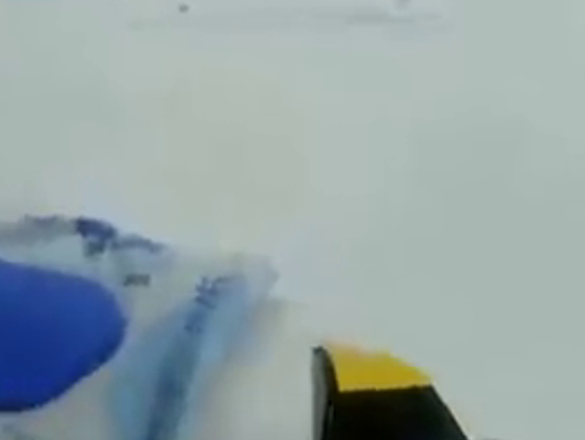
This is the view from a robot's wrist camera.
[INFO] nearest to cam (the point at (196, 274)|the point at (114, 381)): The point at (114, 381).
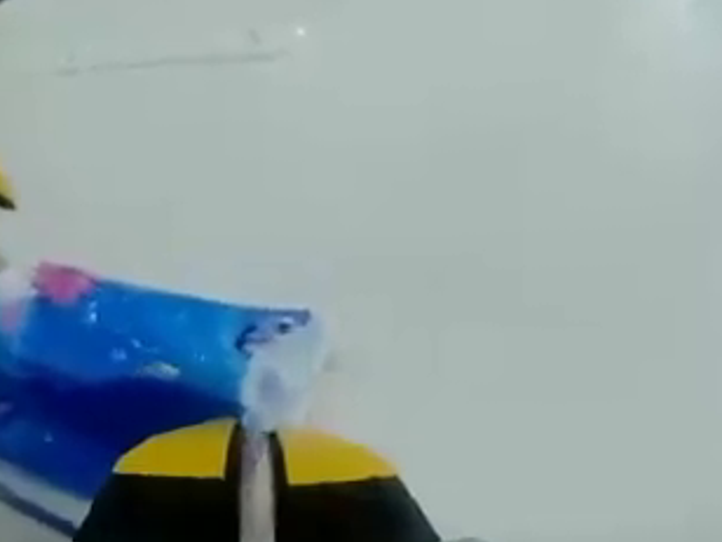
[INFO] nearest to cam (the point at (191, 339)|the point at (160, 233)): The point at (191, 339).
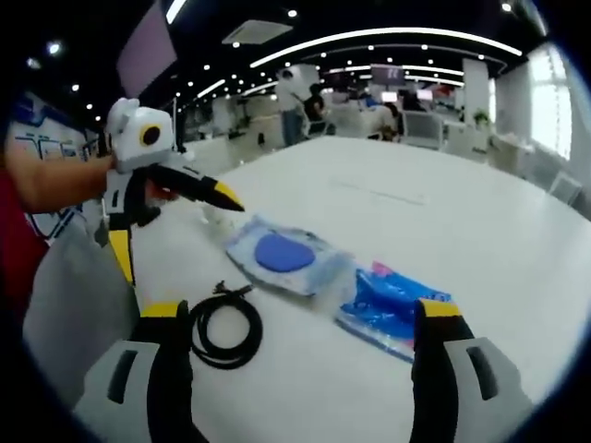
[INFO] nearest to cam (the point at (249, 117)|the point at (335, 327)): The point at (335, 327).
